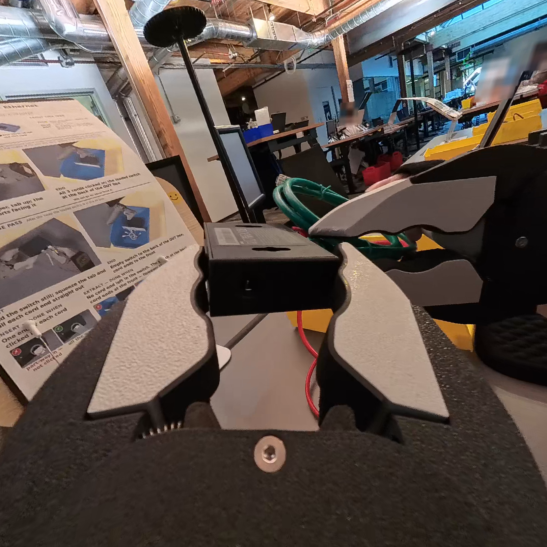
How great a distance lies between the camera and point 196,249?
11.8cm

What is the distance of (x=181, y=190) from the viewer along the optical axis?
965mm

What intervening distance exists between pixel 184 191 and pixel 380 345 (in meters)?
1.01

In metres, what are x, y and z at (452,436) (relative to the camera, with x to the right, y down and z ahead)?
(0.037, 0.034, 0.058)

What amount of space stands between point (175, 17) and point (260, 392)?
6.919 ft

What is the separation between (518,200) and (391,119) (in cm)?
568.7

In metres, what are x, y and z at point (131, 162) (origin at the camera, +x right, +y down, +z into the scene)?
(-0.237, -0.184, 0.444)

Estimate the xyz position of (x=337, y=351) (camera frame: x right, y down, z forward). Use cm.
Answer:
(1.7, 2.1, 7.4)

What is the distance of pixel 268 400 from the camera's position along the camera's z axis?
0.40 m

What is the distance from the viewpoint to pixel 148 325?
81mm

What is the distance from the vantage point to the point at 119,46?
243.7 centimetres

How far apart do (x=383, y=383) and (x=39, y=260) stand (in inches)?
16.34

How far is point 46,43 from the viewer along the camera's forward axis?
2.63 m

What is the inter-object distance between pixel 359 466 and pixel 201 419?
32 millimetres

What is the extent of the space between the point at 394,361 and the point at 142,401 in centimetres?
6.3

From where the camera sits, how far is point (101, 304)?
0.36m

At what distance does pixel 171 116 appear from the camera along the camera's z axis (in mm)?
4802

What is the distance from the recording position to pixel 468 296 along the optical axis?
151 mm
